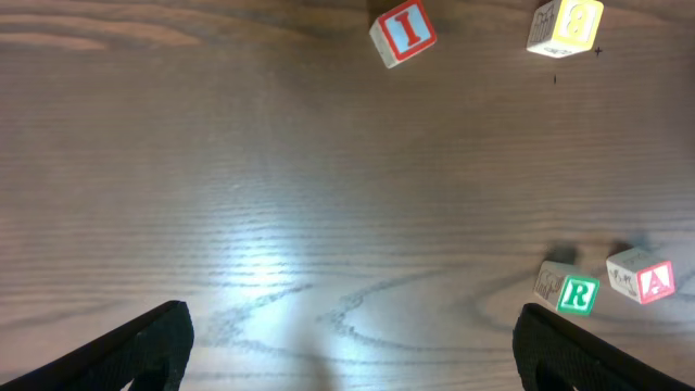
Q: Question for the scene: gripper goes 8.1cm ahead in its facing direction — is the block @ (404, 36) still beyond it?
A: yes
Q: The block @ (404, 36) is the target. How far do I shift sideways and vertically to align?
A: right 3.4cm and up 6.5cm
